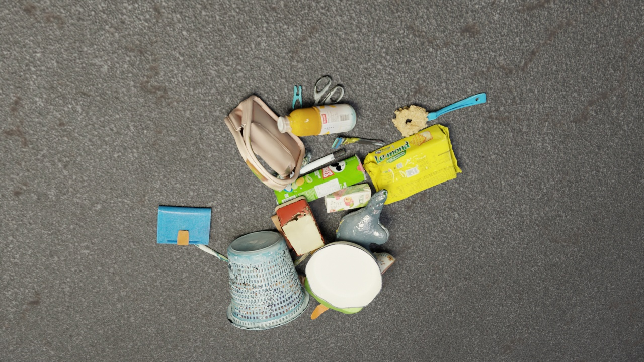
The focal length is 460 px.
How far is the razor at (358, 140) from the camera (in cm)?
117.6
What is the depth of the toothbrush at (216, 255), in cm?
126.9
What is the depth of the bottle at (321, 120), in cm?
107.5
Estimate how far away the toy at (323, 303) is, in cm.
134.2
